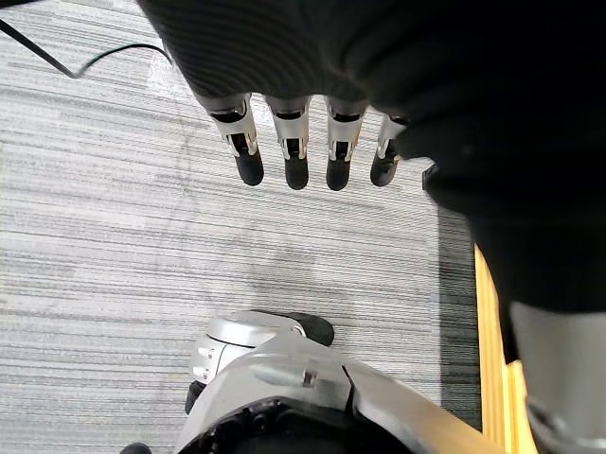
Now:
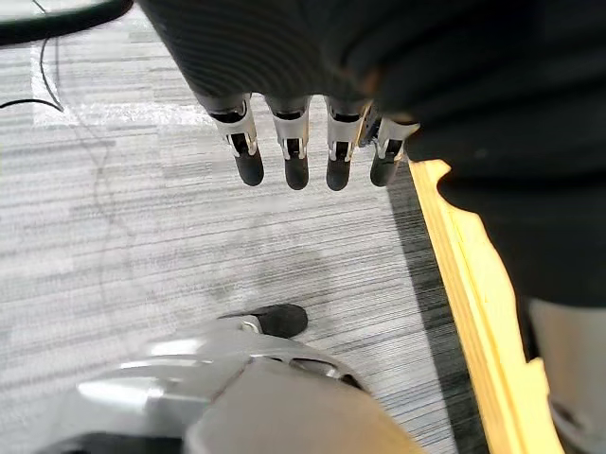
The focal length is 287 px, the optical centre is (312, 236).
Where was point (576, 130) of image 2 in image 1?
on the gripper
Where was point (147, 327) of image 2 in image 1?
[191, 299]
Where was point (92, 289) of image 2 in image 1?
[152, 251]
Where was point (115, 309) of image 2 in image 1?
[168, 274]
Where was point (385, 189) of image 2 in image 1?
[436, 236]
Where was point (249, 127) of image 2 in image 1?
on the gripper
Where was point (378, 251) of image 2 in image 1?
[414, 292]
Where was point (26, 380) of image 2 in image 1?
[75, 315]
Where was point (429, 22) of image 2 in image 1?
on the gripper
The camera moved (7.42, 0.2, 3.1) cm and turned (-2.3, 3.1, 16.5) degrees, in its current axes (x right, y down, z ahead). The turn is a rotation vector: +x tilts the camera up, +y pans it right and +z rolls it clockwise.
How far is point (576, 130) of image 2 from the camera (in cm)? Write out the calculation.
Same point in image 1: it moves with the camera, so can't triangulate
Depth ≈ 4.2 cm
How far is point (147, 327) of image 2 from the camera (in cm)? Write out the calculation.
Same point in image 1: (191, 299)
Lens distortion: small
With the camera's turn undone = (191, 299) rotated by (2.3, -3.1, -16.5) degrees = (196, 323)
Shift in x = 196 − 147 = 49 px
Pixels from centre = 196 − 312 = -116 px
Depth = (focal length × move right − pixels from centre × move ahead) / shift = (287 × 7.42 − (-116) × 3.1) / 49 = (2129.54 − (-359.6)) / 49 = 2489.14 / 49 = 50.8 cm
